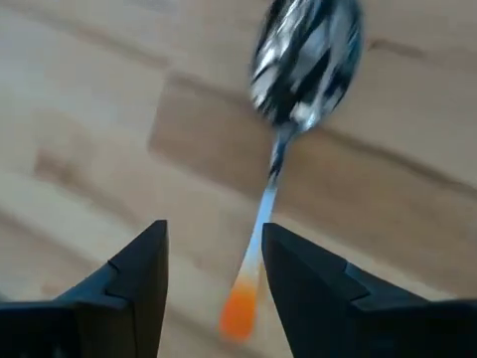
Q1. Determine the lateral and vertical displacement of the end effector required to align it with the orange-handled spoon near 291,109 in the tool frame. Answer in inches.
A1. 1.0 in to the right / 1.5 in up

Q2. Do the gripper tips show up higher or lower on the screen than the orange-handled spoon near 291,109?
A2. lower

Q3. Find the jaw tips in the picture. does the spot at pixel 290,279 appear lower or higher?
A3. lower

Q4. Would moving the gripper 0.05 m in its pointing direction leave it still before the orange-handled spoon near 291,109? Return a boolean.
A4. false

